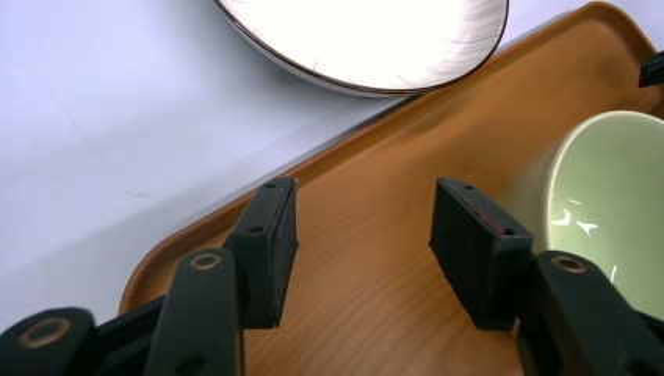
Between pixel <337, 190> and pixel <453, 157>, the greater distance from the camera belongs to pixel <453, 157>.
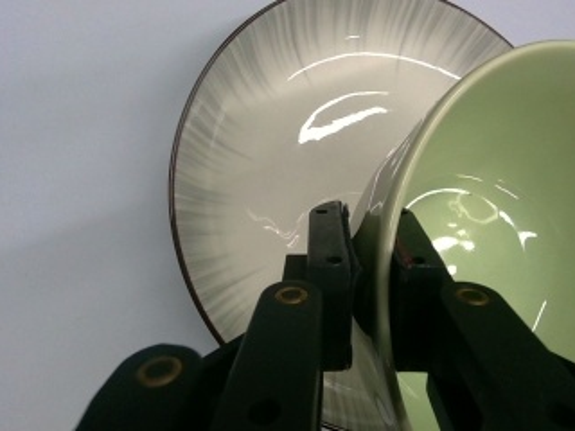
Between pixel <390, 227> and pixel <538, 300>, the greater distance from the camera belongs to pixel <538, 300>.
